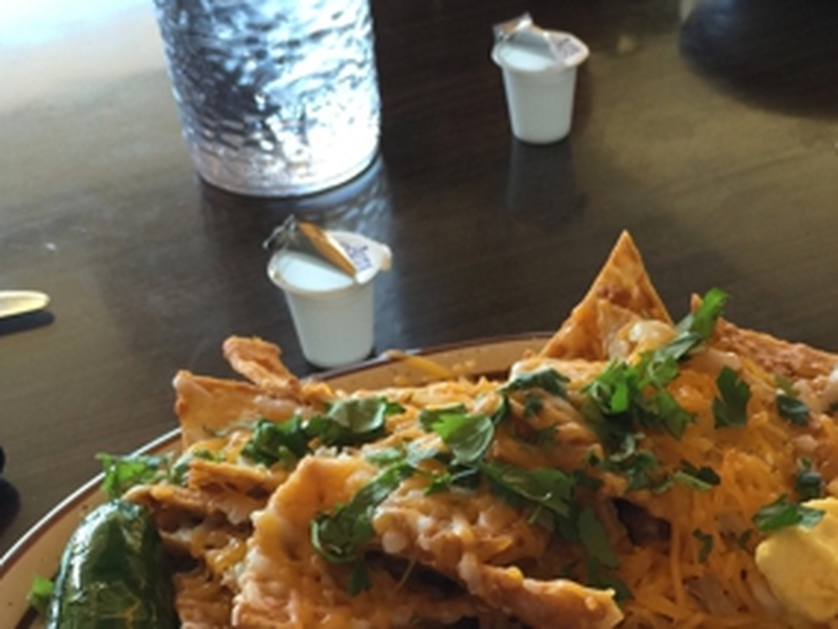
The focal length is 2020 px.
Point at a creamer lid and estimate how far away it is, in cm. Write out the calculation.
Location: (324, 257)
Opposite edges: (271, 257), (392, 263)
Size in pixels = √((392 - 271)² + (263 - 257)²) = 121 px
Actual size ≈ 3.6 cm
Depth = focal length × actual size / size in pixels = 2020 × 3.6 / 121 = 60.1 cm
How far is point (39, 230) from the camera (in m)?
0.688
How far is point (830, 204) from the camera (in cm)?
68.0
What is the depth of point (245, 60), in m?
0.663
